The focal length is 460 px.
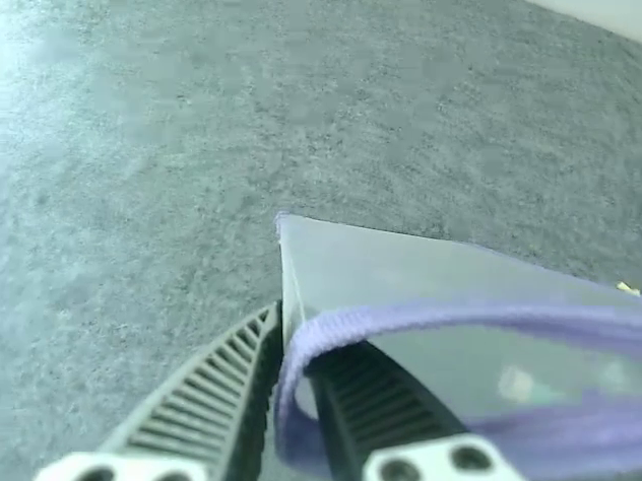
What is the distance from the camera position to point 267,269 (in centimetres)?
29.1

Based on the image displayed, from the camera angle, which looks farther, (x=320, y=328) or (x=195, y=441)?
(x=320, y=328)

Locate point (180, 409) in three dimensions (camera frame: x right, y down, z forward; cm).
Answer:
(-2.7, 3.3, 9.0)

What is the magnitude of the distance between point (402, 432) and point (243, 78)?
31.1cm

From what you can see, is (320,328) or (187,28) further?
(187,28)

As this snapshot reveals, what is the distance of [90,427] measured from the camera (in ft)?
0.798

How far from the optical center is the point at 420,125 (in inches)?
13.94

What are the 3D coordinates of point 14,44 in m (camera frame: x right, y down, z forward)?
(-0.218, -0.140, 0.325)

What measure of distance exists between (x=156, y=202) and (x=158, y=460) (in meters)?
0.243

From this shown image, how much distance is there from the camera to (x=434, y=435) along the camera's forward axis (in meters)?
0.083

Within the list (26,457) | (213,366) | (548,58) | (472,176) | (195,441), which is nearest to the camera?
(195,441)

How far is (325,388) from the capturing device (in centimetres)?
10.2

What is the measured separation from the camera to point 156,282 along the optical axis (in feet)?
0.908

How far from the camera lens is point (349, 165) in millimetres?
330

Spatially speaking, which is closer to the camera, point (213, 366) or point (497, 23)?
point (213, 366)

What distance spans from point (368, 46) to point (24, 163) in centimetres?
26.5

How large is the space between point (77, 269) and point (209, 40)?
197mm

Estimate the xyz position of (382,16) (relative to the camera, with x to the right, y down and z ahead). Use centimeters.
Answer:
(5.2, -19.0, 39.1)

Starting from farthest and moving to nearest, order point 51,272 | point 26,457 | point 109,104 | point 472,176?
point 472,176
point 109,104
point 51,272
point 26,457

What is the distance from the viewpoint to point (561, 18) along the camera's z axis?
0.427 m

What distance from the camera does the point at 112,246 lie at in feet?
0.922

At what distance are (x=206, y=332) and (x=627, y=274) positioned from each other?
297 mm

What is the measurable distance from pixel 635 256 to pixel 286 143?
0.270 m
